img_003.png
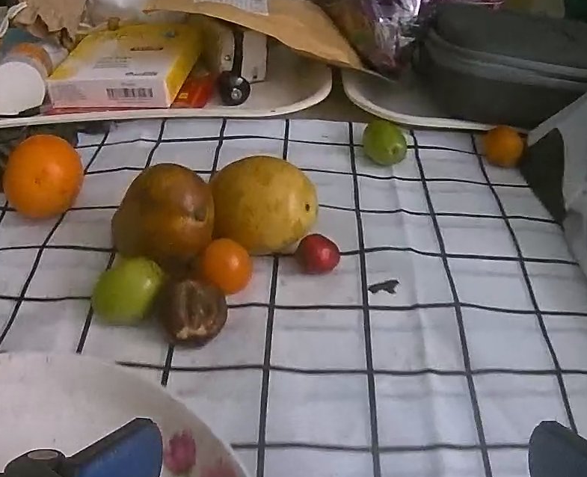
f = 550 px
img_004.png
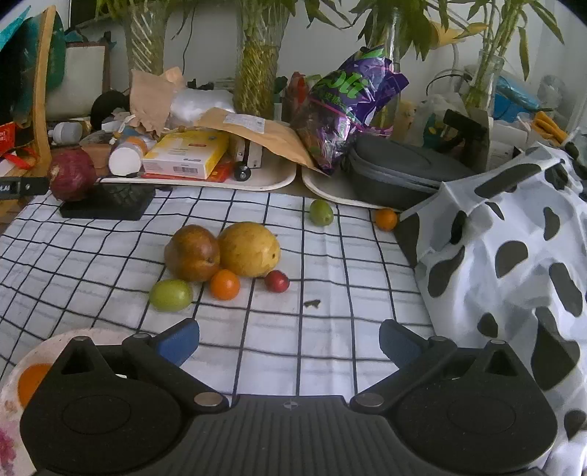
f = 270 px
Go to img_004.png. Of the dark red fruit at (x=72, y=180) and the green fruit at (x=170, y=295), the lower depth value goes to the green fruit.
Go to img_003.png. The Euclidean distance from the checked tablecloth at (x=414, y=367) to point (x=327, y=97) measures 26.6 centimeters.
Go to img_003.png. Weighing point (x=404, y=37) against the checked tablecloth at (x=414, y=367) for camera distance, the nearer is the checked tablecloth at (x=414, y=367).
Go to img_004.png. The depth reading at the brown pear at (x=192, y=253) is 21.2 centimeters.
